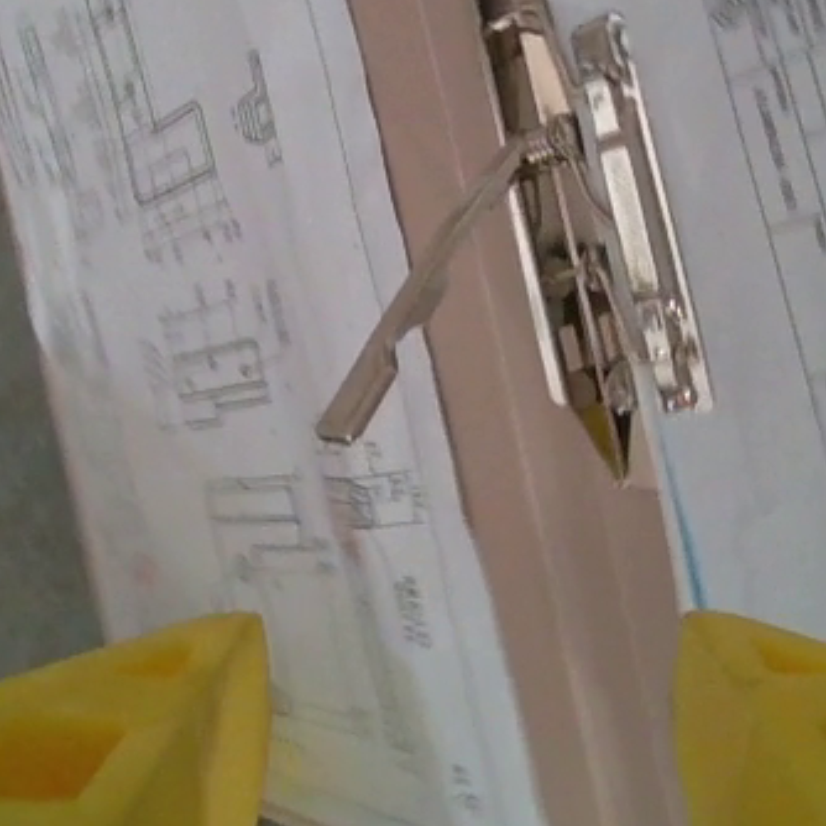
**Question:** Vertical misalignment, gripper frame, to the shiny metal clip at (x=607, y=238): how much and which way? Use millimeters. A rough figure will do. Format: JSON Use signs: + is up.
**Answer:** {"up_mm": 4}

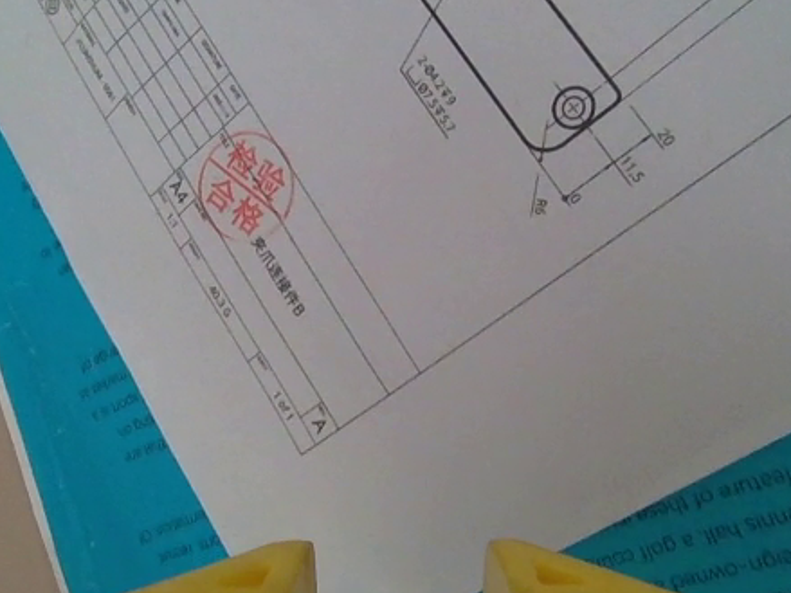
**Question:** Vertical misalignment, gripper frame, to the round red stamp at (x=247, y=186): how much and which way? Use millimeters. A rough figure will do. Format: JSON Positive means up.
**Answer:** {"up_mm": 28}

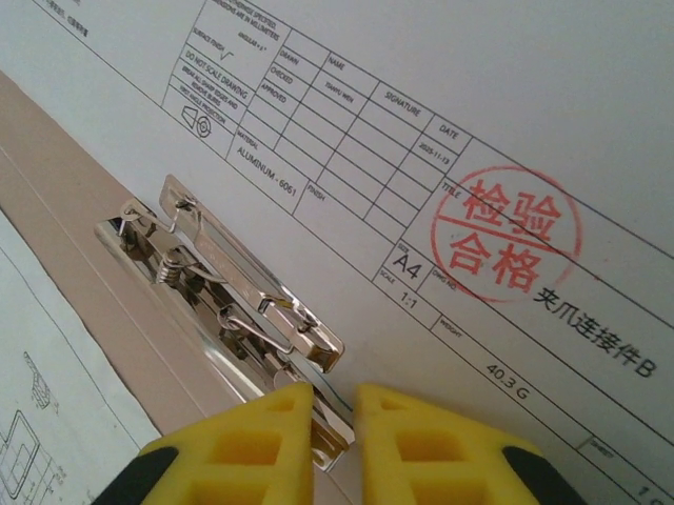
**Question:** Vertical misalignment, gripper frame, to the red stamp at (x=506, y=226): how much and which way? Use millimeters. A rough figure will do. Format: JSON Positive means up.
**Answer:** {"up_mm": 45}

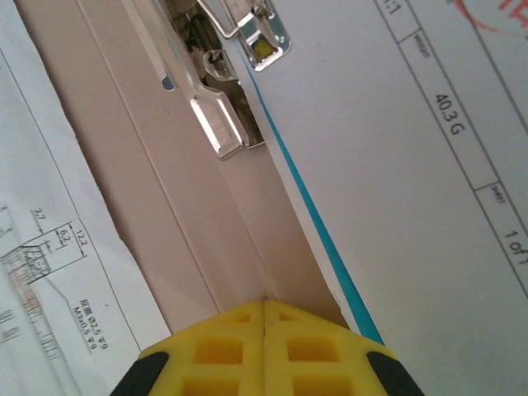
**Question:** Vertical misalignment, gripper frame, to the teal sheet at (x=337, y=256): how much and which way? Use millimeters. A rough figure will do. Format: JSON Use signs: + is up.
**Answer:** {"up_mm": 24}

